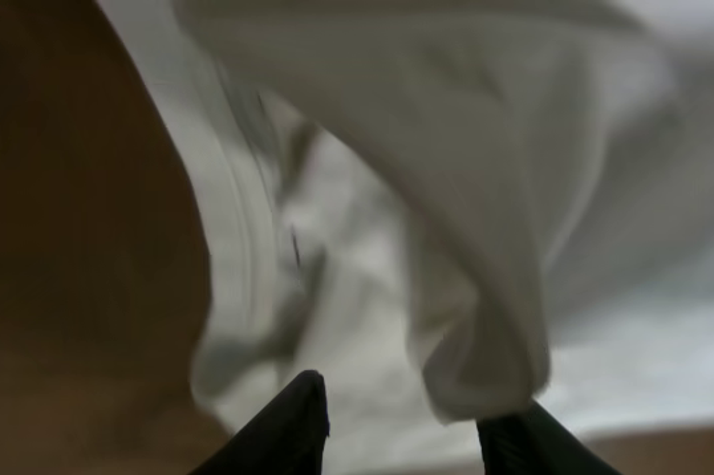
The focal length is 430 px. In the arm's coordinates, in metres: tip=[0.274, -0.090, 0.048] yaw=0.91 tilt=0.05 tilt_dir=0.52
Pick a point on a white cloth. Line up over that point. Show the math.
White cloth: pixel (592, 145)
Going straight down, the gripper lands at: (392, 276)
Gap right in the picture ≈ 0.058 m
Gap up in the picture ≈ 0.041 m
Picture right, in the arm's axes = (cos(yaw), sin(yaw)) = (cos(0.91), sin(0.91)) = (0.614, 0.790)
Picture up, in the arm's axes = (-sin(yaw), cos(yaw)) = (-0.790, 0.614)
Move = gap right × picture right + gap up × picture up = 0.058 × (0.614, 0.790) + 0.041 × (-0.790, 0.614) = (0.003, 0.071) m
Goal = tip + move = (0.274, -0.090) + (0.003, 0.071) = (0.277, -0.019) m
Length of the move = √(0.003² + 0.071²) = 0.071 m
Lined up before moving (within 0.02 m)? 0.071 ≥ 0.02, so no
